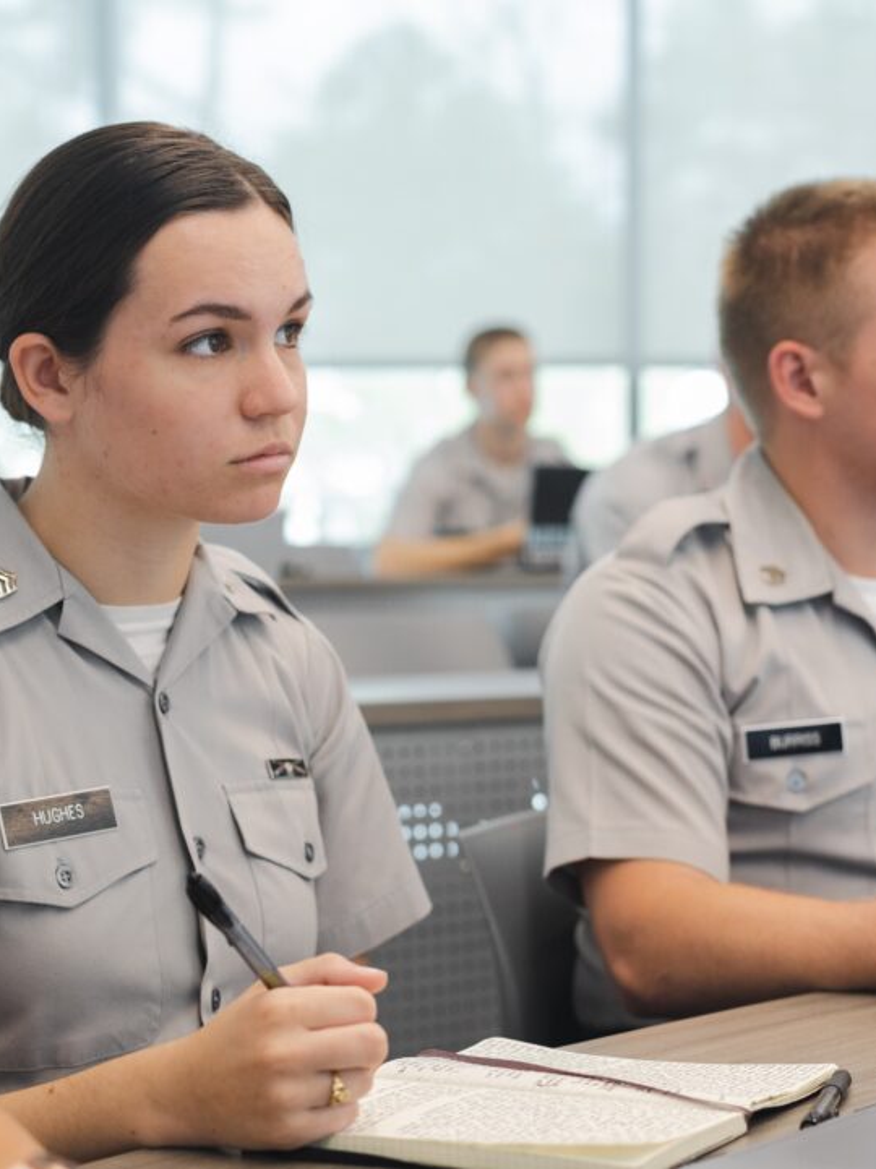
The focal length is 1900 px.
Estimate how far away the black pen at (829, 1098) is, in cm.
116.5
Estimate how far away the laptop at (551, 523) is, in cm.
576.6
